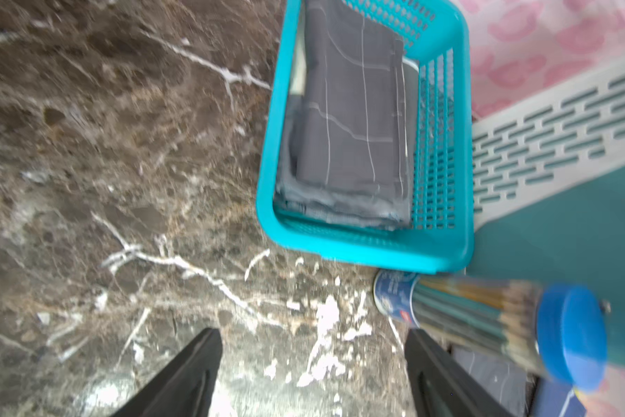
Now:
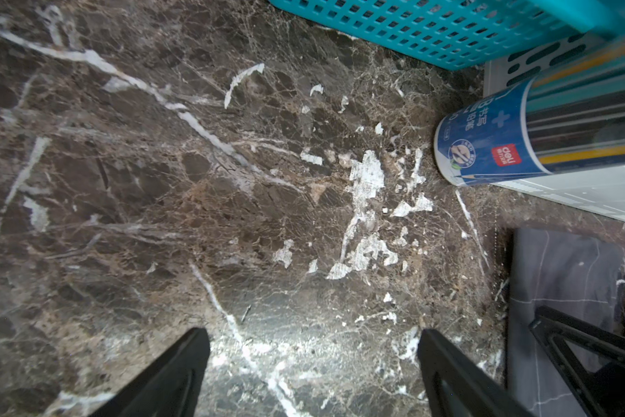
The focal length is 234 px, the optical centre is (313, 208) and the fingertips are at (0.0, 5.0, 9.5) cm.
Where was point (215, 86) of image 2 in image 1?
[240, 267]
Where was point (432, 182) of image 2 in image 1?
[372, 314]
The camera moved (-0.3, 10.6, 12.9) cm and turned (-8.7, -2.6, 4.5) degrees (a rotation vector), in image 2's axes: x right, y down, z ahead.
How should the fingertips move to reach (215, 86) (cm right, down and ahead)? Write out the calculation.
Match in image 1: (240, 267)
Lens distortion: small, but non-square pixels can throw off triangulation
Estimated depth: about 15.7 cm
Right of the camera: about -6.6 cm
Down from the camera: about -7.7 cm
From the fingertips = (right, down, depth) - fingertips = (-6.6, -7.7, 15.7) - (0.0, 5.0, 9.5) = (-6.6, -12.7, 6.2) cm
Would closing now pinch that exact spot? no
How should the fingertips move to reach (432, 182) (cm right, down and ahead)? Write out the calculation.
Match in image 1: (372, 314)
Lens distortion: small, but non-square pixels can throw off triangulation
Estimated depth: about 22.0 cm
Right of the camera = (x - centre x) * depth / focal length = (432 - 313) * 22.0 / 234 = 11.2 cm
Down from the camera = (y - centre y) * depth / focal length = (182 - 208) * 22.0 / 234 = -2.4 cm
From the fingertips = (right, down, depth) - fingertips = (11.2, -2.4, 22.0) - (0.0, 5.0, 9.5) = (11.2, -7.4, 12.5) cm
Would closing now pinch that exact spot? no
